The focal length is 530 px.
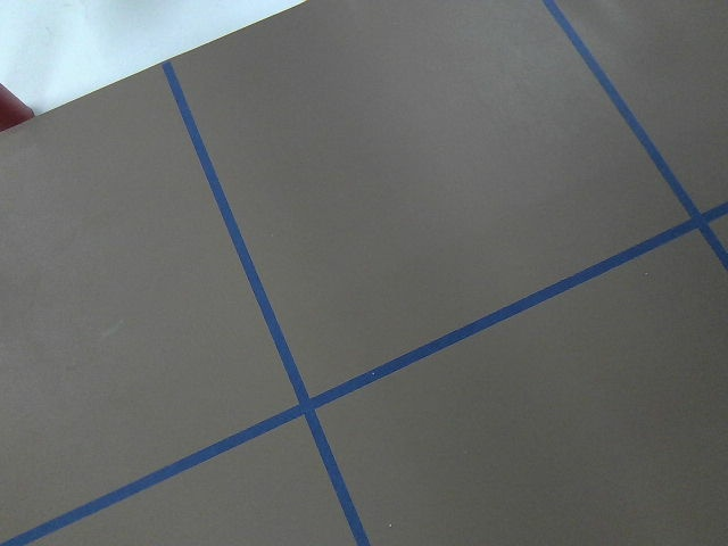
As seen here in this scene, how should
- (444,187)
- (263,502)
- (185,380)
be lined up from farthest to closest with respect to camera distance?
(444,187) → (185,380) → (263,502)

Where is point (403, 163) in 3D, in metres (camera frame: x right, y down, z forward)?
(0.038, -0.112, 0.524)

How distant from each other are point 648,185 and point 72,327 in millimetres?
563

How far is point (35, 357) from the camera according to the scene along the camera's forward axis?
0.492m

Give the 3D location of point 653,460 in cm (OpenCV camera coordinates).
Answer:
(24.3, 15.5, 44.3)

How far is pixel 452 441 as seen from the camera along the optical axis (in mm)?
455

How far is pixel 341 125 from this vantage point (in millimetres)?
538

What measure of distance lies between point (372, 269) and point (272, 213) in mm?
114

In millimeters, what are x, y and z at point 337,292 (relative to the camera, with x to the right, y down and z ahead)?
(-25, 16, 494)

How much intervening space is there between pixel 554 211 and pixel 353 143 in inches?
8.14

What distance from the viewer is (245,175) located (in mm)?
529

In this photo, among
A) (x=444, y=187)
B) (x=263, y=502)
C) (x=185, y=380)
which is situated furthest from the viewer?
(x=444, y=187)

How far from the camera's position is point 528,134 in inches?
20.66

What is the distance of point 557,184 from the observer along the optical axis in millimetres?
510

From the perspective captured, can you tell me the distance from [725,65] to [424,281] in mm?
382

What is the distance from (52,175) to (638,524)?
0.633 meters

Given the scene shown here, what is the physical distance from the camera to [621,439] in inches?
17.67

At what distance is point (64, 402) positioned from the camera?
480 millimetres

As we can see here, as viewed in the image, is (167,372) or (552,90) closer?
(167,372)

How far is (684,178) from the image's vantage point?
0.505m

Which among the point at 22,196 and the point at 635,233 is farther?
the point at 22,196

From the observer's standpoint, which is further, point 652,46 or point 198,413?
point 652,46

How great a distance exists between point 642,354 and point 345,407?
0.872 feet
